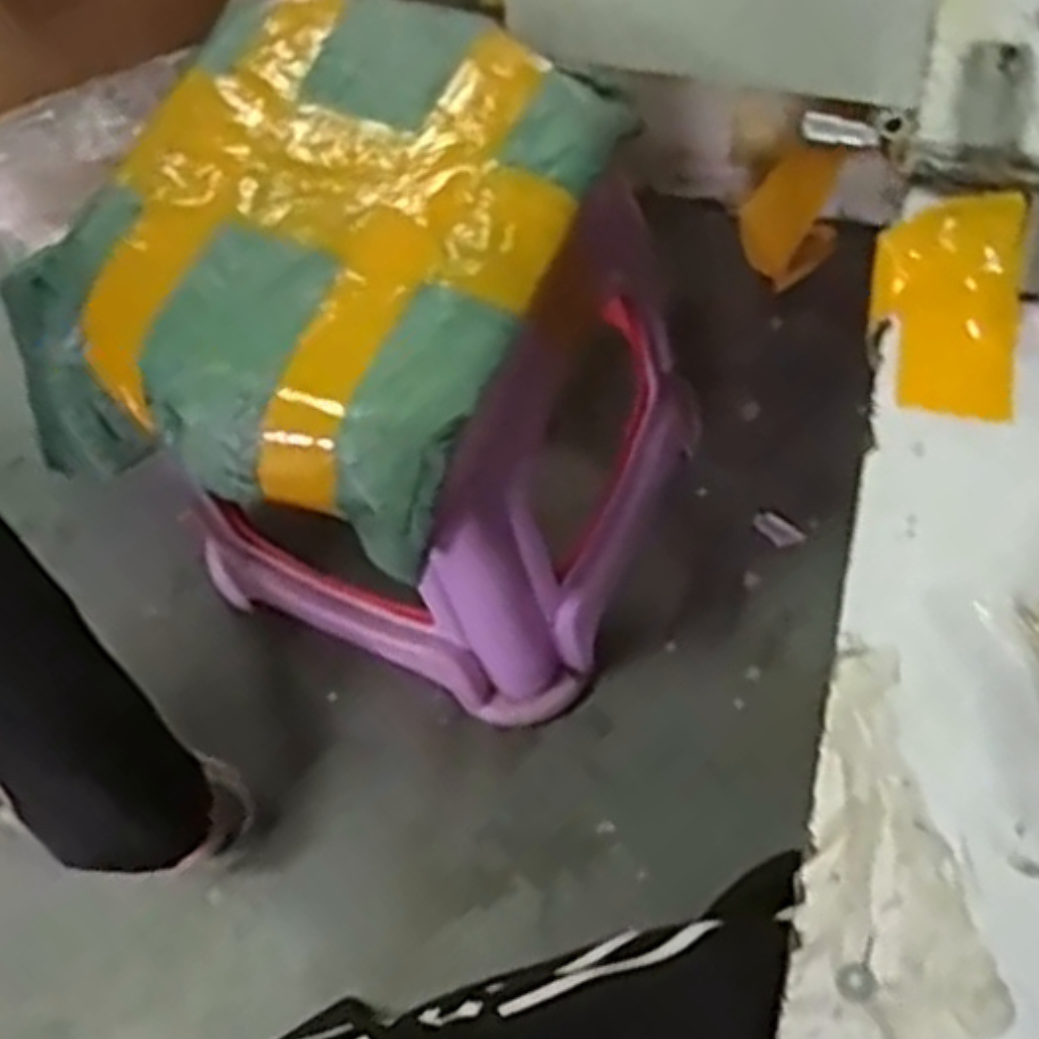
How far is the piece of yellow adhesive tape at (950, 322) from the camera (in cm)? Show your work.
Opposite edges: (962, 195), (962, 420)
Physical span ≈ 8.4 cm
Span in the image = 420 − 195 = 225 px
Focal length ≈ 1270 px
Depth = focal length × physical span / span in the image = 1270 × 8.4 / 225 = 47.4 cm
